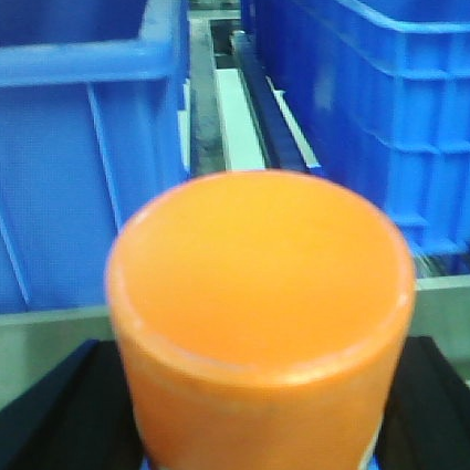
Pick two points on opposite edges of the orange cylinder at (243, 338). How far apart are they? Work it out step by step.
Actual size ≈ 4.0 cm
Opposite edges: (116, 338), (405, 338)
Size in the image = 405 - 116 = 289 px
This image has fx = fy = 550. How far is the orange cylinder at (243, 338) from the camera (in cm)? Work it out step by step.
Distance from the camera = focal length * actual size / size in the image = 550 * 4.0 / 289 = 7.6 cm
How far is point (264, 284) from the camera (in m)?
0.076
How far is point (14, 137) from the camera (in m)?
0.281
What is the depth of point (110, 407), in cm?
8.9
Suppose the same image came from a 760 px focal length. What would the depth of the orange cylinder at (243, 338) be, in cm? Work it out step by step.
Distance from the camera = focal length * actual size / size in the image = 760 * 4.0 / 289 = 10.5 cm
